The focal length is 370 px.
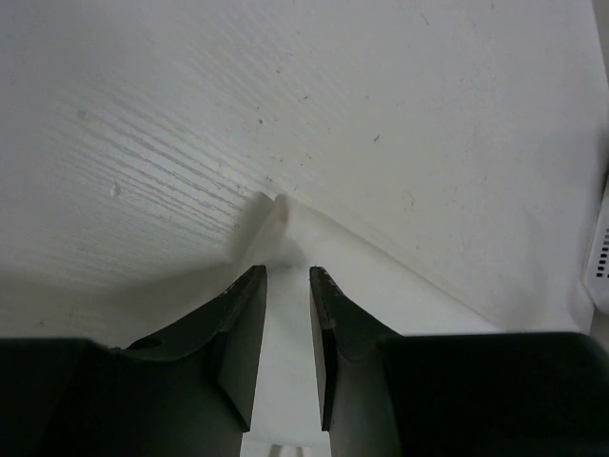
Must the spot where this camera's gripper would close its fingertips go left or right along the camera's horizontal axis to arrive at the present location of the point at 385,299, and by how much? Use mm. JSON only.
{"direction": "right", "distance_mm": 60}

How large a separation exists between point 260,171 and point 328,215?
0.05 m

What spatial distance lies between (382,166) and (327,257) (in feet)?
0.21

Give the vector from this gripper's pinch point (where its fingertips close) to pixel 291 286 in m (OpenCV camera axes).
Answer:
(0.002, 0.008, 0.029)

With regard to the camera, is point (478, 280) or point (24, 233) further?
point (478, 280)

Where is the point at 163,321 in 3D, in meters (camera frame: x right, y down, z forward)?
(-0.050, 0.033, 0.139)

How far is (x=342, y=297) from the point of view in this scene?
10.6 centimetres

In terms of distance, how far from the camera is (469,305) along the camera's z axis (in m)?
0.31

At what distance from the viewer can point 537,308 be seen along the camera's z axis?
1.445 ft

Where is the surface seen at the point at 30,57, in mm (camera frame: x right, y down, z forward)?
(-76, -50, 104)

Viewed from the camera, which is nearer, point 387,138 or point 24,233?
point 24,233

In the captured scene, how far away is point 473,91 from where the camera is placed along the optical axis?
275 millimetres

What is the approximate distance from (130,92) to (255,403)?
14.0cm

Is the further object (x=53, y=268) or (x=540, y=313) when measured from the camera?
(x=540, y=313)

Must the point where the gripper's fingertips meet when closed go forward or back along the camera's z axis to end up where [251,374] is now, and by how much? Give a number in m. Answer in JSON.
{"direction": "back", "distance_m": 0.029}

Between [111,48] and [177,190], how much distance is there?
5.0 centimetres

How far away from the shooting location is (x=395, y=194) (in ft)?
0.74

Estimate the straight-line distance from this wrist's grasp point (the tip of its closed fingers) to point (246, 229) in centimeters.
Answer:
2.6

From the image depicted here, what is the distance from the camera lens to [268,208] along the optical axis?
0.17m

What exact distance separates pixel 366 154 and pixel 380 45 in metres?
0.06

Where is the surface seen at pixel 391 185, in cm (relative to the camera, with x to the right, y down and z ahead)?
(5.6, -2.9, 22.1)

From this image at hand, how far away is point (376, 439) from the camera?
45mm

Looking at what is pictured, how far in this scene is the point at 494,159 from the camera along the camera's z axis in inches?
12.29

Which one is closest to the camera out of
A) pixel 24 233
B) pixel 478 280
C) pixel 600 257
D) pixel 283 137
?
pixel 24 233

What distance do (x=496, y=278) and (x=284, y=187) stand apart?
268 mm

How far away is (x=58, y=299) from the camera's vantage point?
116 mm

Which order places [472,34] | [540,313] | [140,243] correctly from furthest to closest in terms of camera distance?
1. [540,313]
2. [472,34]
3. [140,243]
